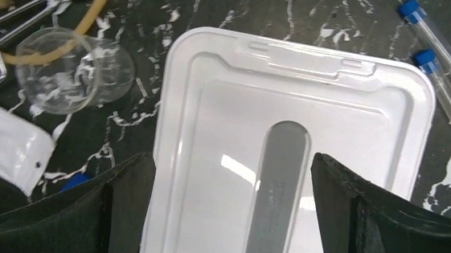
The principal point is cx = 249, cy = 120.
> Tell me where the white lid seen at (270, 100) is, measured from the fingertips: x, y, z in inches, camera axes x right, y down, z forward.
(1.0, -1.3, 5.0)
